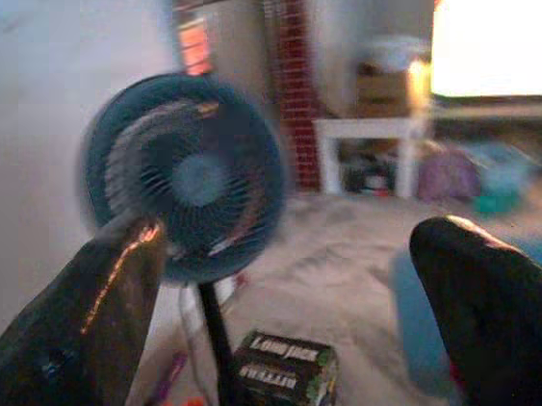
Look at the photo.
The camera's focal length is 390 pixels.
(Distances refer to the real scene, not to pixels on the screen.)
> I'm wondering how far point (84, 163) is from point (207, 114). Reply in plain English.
Around 16.2 centimetres.
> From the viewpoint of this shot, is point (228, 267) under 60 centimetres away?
yes
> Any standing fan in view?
yes
